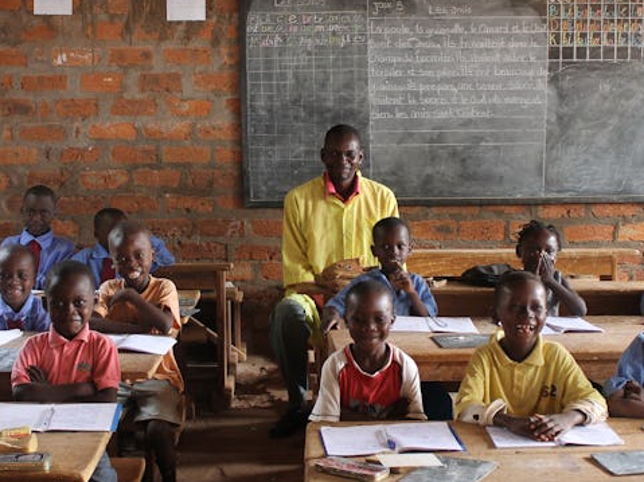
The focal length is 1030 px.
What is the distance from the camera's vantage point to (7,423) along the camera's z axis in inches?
96.9

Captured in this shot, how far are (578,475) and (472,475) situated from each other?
0.73ft

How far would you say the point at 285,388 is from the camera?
17.7ft

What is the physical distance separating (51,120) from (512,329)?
3.83 meters

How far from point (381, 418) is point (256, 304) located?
10.3 feet

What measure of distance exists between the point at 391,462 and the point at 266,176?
385cm

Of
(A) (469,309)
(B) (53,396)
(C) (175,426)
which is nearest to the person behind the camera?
(B) (53,396)

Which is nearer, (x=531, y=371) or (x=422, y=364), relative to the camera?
(x=531, y=371)

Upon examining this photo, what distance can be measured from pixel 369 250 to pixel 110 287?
139cm

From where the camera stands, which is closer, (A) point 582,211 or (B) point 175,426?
(B) point 175,426

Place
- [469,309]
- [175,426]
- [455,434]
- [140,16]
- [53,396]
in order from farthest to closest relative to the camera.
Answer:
[140,16] > [469,309] > [175,426] > [53,396] > [455,434]

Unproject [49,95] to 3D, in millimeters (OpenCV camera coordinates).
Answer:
(-1568, -835, 5868)

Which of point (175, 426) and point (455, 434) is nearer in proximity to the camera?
point (455, 434)

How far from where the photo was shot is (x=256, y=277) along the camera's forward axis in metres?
6.04

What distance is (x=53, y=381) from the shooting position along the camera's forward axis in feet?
9.81

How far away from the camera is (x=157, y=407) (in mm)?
3606

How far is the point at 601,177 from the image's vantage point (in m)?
5.99

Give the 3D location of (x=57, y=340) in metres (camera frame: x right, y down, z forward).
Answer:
(-0.79, 0.30, 3.03)

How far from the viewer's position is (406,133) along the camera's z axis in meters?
5.91

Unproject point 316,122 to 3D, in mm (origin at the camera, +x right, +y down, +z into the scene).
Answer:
(-31, -673, 5858)

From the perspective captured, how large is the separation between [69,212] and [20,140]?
50 cm

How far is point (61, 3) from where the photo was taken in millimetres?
5789

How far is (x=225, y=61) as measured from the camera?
19.2 feet
